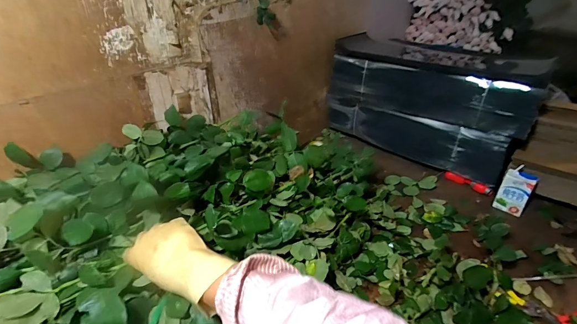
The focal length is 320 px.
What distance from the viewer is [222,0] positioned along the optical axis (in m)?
0.75

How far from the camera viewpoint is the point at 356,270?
69.1 cm

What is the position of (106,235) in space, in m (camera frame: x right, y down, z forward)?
(-0.290, 0.118, 0.508)

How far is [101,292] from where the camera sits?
432 mm

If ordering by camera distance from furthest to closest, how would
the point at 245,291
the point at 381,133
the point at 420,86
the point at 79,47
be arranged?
the point at 381,133
the point at 420,86
the point at 79,47
the point at 245,291

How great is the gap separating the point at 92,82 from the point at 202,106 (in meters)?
0.24

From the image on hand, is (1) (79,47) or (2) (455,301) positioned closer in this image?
(1) (79,47)

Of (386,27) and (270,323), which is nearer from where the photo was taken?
(270,323)

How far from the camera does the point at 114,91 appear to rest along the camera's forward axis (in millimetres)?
625

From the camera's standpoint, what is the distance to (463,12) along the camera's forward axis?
1323mm

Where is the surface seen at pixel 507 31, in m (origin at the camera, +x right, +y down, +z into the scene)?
(0.862, -0.514, 1.271)

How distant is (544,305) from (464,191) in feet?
1.20

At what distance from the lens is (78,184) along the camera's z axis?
0.53 meters

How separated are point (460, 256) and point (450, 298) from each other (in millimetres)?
137

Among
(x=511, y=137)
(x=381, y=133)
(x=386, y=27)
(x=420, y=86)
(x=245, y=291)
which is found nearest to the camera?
(x=245, y=291)

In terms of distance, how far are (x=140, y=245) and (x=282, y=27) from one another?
0.70 metres

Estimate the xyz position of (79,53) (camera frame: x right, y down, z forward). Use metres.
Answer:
(-0.381, -0.197, 0.581)

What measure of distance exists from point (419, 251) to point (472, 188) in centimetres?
33.0

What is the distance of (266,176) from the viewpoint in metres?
0.62

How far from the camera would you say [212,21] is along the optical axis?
72.3 centimetres

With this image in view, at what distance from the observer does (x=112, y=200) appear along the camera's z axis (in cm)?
53.2

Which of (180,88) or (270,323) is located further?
(180,88)

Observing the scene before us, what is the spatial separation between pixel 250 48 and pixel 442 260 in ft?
2.23
